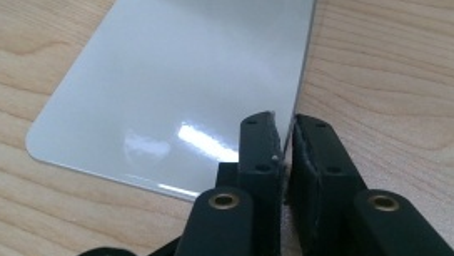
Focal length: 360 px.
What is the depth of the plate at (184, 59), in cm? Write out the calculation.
Real span ~ 8.4 cm
Opposite edges: (95, 33), (298, 84)
Span in the image = sqrt((298 - 95)**2 + (84 - 33)**2) = 209 px
Depth = focal length * real span / span in the image = 360 * 8.4 / 209 = 14.5 cm
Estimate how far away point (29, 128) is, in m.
0.12
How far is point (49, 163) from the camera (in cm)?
11.7
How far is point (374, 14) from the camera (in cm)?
14.9
